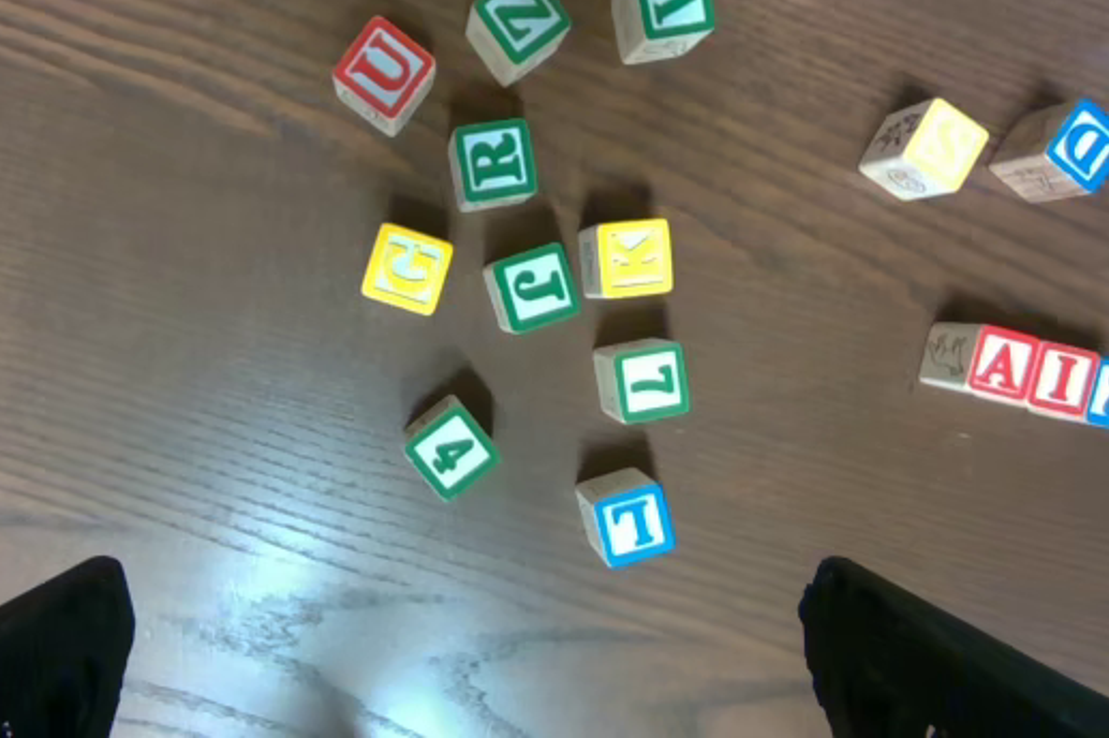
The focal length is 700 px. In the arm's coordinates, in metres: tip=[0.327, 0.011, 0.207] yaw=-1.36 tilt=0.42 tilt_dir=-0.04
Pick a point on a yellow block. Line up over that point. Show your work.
Yellow block: pixel (410, 256)
Spot straight below the gripper: (403, 404)
Gap right in the picture ≈ 0.001 m
Gap up in the picture ≈ 0.063 m
Picture right, in the arm's axes = (cos(yaw), sin(yaw)) = (cos(-1.36), sin(-1.36)) = (0.209, -0.978)
Picture up, in the arm's axes = (-sin(yaw), cos(yaw)) = (0.978, 0.209)
Move = gap right × picture right + gap up × picture up = 0.001 × (0.209, -0.978) + 0.063 × (0.978, 0.209) = (0.062, 0.012) m
Goal = tip + move = (0.327, 0.011) + (0.062, 0.012) = (0.389, 0.023) m
Length of the move = √(0.062² + 0.012²) = 0.063 m
Already lined up (within 0.02 m)? 0.063 ≥ 0.02, so no
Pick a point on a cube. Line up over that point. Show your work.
Cube: pixel (387, 69)
Spot straight below the gripper: (403, 404)
Gap right in the picture ≈ -0.009 m
Gap up in the picture ≈ 0.135 m
Picture right, in the arm's axes = (cos(yaw), sin(yaw)) = (cos(-1.36), sin(-1.36)) = (0.209, -0.978)
Picture up, in the arm's axes = (-sin(yaw), cos(yaw)) = (0.978, 0.209)
Move = gap right × picture right + gap up × picture up = -0.009 × (0.209, -0.978) + 0.135 × (0.978, 0.209) = (0.130, 0.037) m
Goal = tip + move = (0.327, 0.011) + (0.130, 0.037) = (0.457, 0.048) m
Length of the move = √(0.130² + 0.037²) = 0.135 m
Already lined up (within 0.02 m)? 0.135 ≥ 0.02, so no
